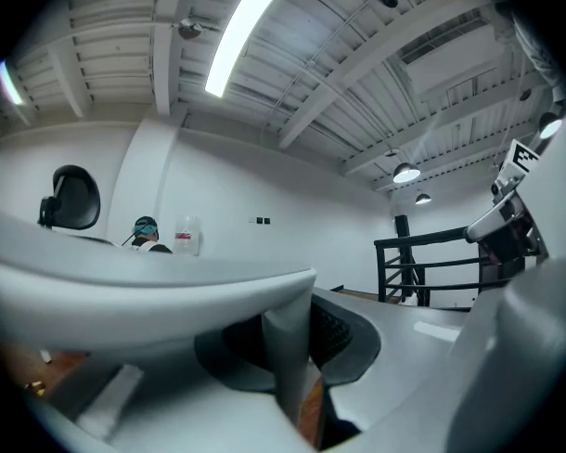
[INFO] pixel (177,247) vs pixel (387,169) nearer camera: Pixel (177,247).
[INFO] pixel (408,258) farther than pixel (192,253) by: 0.24 m.
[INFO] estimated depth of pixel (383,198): 4.59 m.
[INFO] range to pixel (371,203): 3.90 m.
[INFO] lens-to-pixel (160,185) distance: 1.24 m.
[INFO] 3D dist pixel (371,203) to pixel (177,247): 4.75 m.
